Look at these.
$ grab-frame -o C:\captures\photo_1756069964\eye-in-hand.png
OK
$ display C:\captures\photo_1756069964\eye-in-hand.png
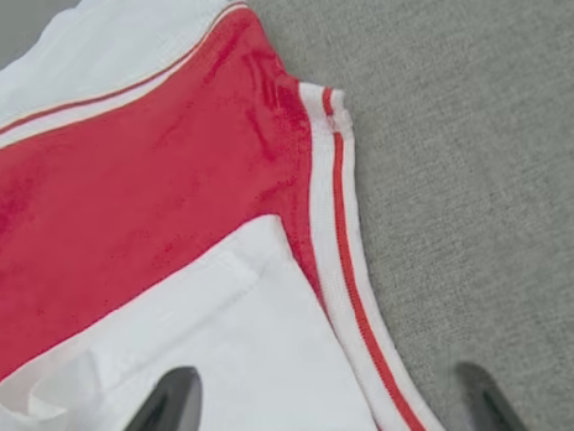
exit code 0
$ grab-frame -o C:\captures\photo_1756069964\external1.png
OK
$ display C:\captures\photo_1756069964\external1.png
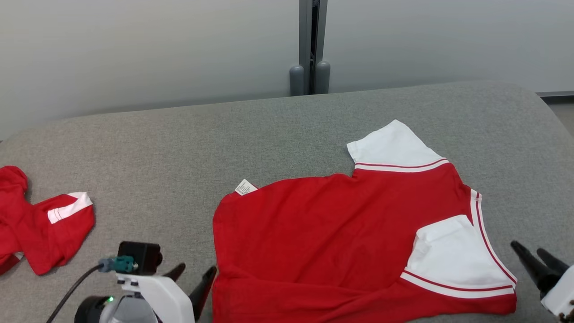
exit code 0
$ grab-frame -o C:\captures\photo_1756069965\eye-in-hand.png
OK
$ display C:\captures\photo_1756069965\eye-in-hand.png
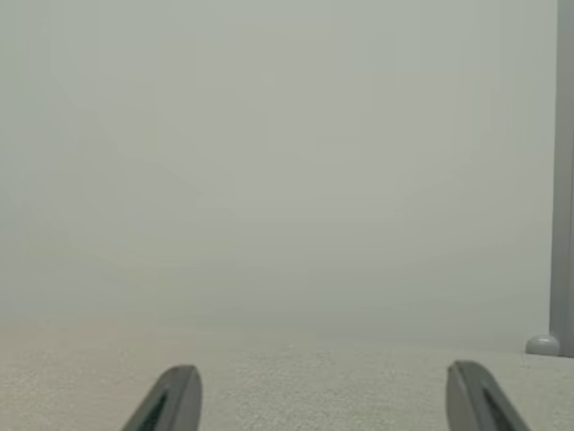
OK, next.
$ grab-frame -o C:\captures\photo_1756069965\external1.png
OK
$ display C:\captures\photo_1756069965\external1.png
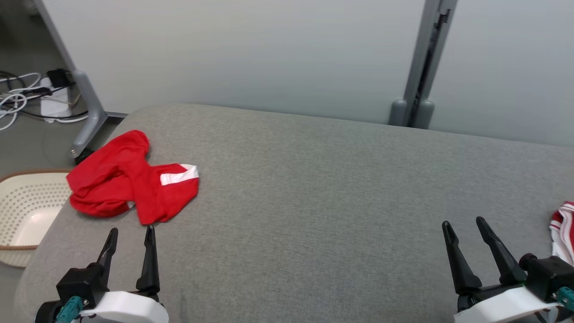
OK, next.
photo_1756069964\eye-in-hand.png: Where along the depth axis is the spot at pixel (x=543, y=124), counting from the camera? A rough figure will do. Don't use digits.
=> Nineteen centimetres
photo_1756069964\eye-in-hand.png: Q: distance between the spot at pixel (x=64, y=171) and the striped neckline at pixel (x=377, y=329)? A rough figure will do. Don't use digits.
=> Sixteen centimetres
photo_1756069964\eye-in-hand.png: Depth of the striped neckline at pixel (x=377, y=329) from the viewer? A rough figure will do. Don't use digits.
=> Seventeen centimetres
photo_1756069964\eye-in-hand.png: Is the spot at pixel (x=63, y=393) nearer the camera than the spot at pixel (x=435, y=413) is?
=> No
